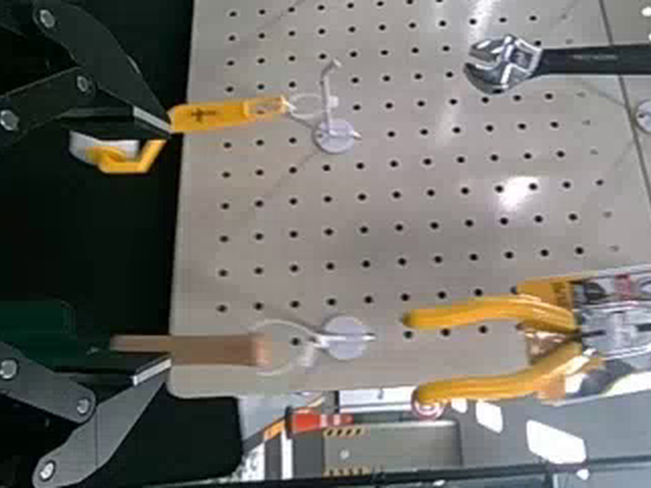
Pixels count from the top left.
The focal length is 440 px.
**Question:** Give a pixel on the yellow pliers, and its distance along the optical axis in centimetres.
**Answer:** 552,369, 22.8 cm

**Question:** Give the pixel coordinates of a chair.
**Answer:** No chair in this image.

